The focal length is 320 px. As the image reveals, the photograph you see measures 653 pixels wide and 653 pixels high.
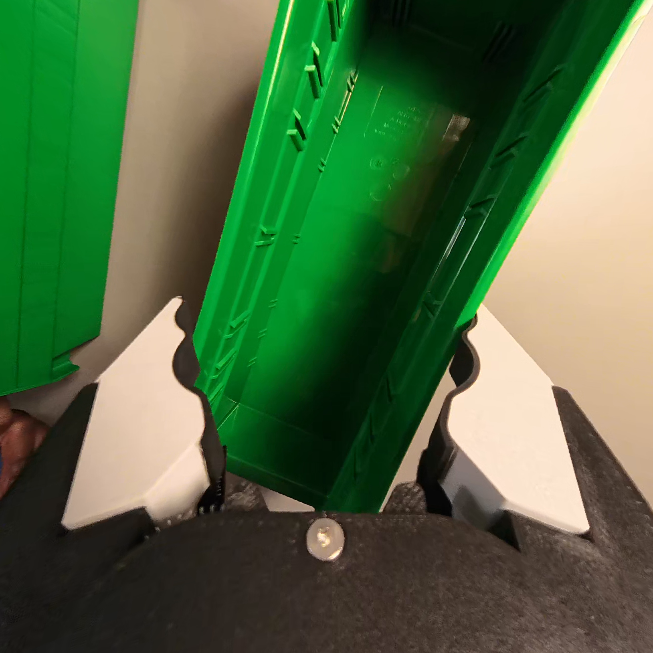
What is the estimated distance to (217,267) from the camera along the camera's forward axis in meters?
0.126

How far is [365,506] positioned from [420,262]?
0.129 meters

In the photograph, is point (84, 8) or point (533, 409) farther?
point (84, 8)

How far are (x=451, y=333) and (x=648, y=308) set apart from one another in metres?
0.208

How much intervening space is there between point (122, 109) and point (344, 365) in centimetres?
23.7

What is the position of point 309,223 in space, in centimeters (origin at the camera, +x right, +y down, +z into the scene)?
(-1.1, -6.4, 19.8)

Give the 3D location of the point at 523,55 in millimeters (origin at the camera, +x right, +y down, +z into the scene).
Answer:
(91, -125, 146)

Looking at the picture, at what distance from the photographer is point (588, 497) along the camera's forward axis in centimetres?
6.2

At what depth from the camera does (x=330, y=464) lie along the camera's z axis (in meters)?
0.223

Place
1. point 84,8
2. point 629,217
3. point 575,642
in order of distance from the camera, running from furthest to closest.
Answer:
1. point 629,217
2. point 84,8
3. point 575,642

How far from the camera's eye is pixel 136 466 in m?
0.065

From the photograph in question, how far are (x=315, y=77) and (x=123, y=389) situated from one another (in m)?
0.137

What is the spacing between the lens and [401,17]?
0.162 metres

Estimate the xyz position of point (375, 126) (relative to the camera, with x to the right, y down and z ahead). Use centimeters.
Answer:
(2.8, -11.4, 18.0)

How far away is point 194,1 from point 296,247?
0.176 metres

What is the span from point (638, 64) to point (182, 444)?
30.7cm

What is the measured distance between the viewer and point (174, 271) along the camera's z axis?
10.08 inches

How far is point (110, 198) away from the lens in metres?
0.237

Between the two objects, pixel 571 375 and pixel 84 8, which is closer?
pixel 84 8

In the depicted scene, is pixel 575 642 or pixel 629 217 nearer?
pixel 575 642

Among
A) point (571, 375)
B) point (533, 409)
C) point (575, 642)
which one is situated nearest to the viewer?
point (575, 642)

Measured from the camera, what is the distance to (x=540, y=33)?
0.444 feet

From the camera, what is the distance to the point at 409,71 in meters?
0.171
